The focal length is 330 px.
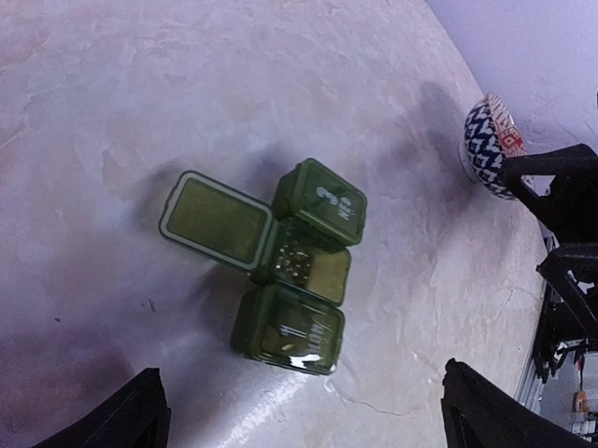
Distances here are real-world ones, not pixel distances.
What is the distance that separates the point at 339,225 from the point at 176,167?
0.07m

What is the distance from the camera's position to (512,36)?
0.43 metres

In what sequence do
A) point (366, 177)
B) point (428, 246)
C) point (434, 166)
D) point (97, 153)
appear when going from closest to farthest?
point (97, 153)
point (366, 177)
point (428, 246)
point (434, 166)

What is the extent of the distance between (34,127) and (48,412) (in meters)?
0.11

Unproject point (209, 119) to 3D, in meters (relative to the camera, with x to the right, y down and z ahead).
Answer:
(-0.043, -0.050, 0.149)

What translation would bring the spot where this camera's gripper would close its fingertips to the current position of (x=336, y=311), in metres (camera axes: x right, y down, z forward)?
(0.014, -0.015, 0.039)

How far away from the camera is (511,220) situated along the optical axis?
1.215ft

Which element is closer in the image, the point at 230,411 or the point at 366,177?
the point at 230,411

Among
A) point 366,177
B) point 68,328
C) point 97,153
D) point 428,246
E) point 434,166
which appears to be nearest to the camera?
point 68,328

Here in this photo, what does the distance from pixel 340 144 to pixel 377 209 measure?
4.7 centimetres

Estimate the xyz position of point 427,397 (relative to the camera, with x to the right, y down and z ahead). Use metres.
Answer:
(0.086, 0.117, 0.191)

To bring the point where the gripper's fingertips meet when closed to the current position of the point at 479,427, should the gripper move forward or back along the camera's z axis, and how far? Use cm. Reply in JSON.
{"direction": "back", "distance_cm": 2.6}

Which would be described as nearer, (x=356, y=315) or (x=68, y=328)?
(x=68, y=328)

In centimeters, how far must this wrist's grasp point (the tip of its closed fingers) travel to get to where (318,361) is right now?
2.8

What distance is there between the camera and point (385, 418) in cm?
16.6

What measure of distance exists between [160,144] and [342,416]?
0.16 metres

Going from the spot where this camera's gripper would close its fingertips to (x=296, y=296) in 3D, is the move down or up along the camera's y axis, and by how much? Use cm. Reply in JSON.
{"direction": "up", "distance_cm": 2.3}

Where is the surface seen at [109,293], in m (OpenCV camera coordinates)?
(-0.070, 0.025, 0.105)

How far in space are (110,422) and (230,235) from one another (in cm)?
7.7

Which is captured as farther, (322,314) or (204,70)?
(204,70)

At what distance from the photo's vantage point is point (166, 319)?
116 millimetres

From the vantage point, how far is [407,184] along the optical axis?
9.15 inches

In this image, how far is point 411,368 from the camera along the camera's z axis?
0.617 feet

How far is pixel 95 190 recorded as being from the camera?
11.1 centimetres

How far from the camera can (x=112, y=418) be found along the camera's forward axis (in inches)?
2.47

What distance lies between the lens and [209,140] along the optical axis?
5.75 inches

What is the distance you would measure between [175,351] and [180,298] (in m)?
0.02
